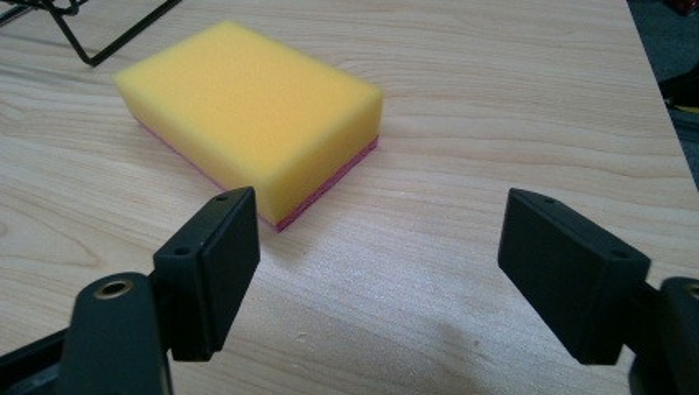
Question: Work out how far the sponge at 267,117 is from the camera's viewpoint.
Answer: Maybe 145 mm.

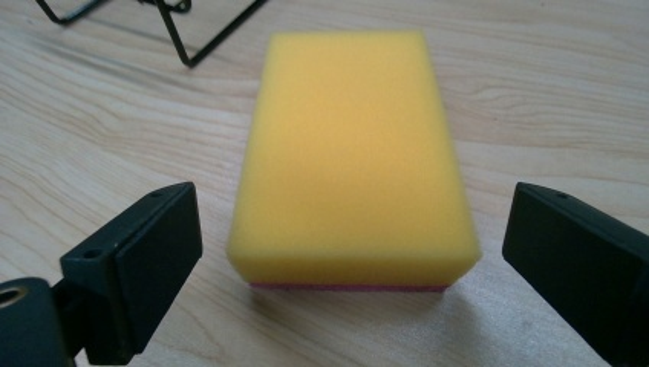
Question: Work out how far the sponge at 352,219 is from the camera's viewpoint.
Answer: Maybe 85 mm.

